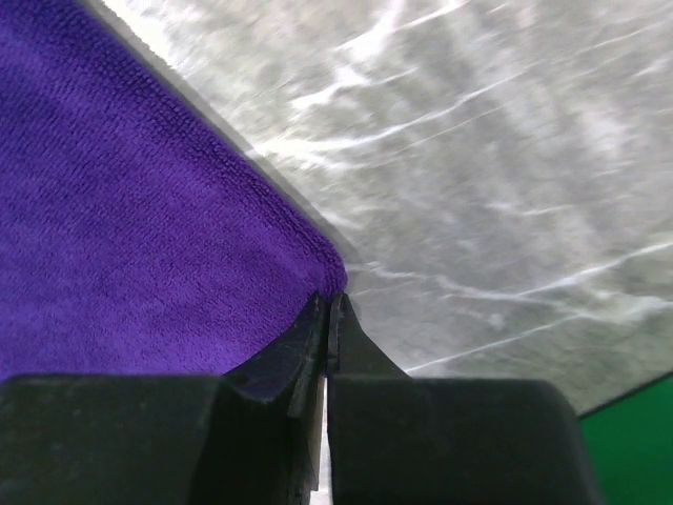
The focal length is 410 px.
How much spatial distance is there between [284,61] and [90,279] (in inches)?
4.29

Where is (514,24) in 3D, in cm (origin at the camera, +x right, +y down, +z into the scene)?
(4.4, -5.8, 10.6)

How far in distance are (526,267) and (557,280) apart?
0.047 feet

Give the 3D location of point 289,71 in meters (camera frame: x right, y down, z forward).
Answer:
(-0.015, -0.048, 0.111)

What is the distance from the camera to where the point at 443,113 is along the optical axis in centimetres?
11.8

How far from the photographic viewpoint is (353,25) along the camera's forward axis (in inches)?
4.15

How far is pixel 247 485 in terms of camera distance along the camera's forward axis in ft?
0.146

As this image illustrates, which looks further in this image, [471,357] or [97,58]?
[471,357]

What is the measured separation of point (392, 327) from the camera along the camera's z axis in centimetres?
16.1

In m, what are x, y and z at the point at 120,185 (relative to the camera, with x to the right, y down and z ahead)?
(-0.072, -0.021, 0.132)

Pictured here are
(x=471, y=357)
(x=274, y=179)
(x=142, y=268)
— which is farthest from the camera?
(x=471, y=357)

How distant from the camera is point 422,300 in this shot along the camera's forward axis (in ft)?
0.505

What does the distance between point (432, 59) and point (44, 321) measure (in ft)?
0.568

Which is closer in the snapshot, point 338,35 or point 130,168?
point 338,35

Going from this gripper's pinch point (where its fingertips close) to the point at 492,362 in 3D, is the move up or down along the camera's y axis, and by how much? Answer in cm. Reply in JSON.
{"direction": "down", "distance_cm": 2.8}

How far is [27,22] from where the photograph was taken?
0.105 meters

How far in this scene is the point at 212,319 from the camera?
0.528 ft

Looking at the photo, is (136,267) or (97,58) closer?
(97,58)

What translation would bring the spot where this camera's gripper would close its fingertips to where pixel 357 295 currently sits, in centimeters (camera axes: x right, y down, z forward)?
(1.0, -0.2, 0.3)

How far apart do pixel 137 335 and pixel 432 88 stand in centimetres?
14.4

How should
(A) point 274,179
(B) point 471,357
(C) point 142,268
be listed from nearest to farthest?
(A) point 274,179, (C) point 142,268, (B) point 471,357

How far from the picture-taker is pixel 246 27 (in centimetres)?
10.5

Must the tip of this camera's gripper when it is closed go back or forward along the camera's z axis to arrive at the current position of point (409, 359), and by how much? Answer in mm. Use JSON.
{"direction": "forward", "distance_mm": 21}

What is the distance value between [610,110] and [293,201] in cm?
9.7

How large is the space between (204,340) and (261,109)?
0.097 meters

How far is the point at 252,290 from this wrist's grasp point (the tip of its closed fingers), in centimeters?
2.9

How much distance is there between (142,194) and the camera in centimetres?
13.3
